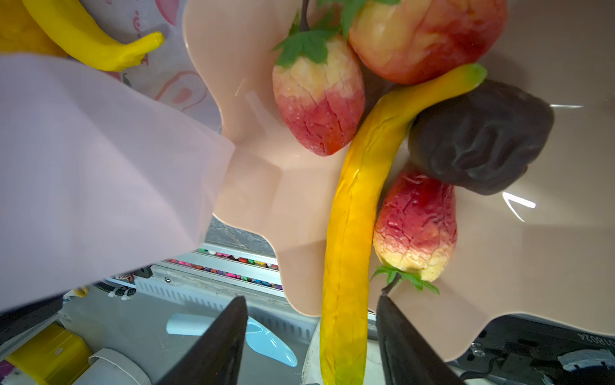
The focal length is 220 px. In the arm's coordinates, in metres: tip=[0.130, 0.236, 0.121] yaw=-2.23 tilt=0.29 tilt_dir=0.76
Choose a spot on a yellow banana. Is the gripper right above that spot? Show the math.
Yellow banana: pixel (62, 18)
Where the gripper would land: (333, 227)
Offset right in the image: about -0.217 m
Offset up in the image: about 0.125 m
Image right, in the arm's axes = (cos(yaw), sin(yaw)) = (cos(-2.23), sin(-2.23)) = (-0.612, -0.790)
Image up, in the arm's axes = (-sin(yaw), cos(yaw)) = (0.790, -0.612)
Move = offset right * image right + offset up * image up = -0.217 * (-0.612, -0.790) + 0.125 * (0.790, -0.612) = (0.232, 0.095) m
New position = tip + move = (0.130, 0.236) + (0.232, 0.095) = (0.362, 0.331) m
Length of the move = sqrt(0.232^2 + 0.095^2) = 0.251 m
Lined up (within 0.02 m)? 0.251 >= 0.02, so no
